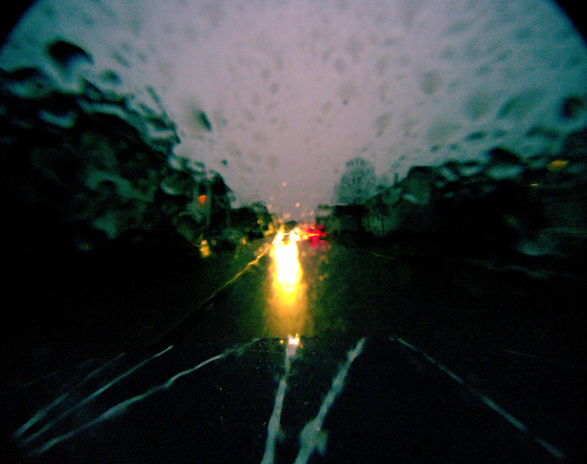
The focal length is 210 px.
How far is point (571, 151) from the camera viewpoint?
11.1 meters

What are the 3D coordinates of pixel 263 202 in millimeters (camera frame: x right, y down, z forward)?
(-4752, -4856, 31342)

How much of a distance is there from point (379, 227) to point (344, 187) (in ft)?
47.1

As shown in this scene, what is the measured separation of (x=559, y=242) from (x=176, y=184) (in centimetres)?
2291

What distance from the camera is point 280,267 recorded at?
9.53 m

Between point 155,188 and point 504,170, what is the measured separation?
33699 millimetres

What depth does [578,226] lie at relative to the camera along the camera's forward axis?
10.8 m

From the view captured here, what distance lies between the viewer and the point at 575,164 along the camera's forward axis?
10.9 m

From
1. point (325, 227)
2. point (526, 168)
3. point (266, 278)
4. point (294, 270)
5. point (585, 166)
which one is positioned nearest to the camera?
point (266, 278)

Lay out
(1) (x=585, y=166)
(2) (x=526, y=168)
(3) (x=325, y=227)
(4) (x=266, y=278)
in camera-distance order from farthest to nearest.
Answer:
(3) (x=325, y=227), (2) (x=526, y=168), (1) (x=585, y=166), (4) (x=266, y=278)

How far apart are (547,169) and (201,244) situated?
19357 mm

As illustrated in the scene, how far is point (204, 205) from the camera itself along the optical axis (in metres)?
26.8

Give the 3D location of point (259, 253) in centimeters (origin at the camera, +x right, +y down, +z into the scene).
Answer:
(-253, 140, 1486)

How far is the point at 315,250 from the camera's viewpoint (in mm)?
17109

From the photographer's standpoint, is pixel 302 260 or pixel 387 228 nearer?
pixel 302 260

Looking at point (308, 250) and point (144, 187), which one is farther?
point (308, 250)

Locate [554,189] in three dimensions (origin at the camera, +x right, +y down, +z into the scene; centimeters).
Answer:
(1477, -251, 1171)

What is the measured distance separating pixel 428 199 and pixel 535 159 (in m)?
13.7

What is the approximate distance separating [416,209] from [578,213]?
44.5ft

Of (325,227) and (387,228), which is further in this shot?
(325,227)

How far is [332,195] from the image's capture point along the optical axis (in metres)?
24.3

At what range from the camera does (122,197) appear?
10.8 meters

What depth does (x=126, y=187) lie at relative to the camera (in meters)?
11.0
